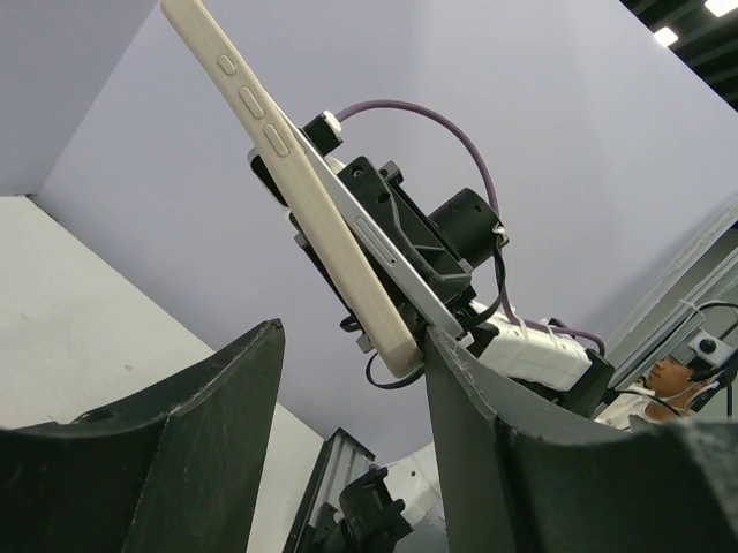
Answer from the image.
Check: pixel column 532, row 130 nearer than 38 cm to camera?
No
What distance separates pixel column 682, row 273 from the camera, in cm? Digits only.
83.8
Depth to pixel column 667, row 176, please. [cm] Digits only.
81.2
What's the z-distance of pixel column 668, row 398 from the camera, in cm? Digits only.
73.4
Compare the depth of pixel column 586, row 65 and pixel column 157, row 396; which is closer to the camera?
pixel column 157, row 396
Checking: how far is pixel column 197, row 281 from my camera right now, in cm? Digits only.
85.8
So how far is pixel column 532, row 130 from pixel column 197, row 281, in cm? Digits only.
67.4
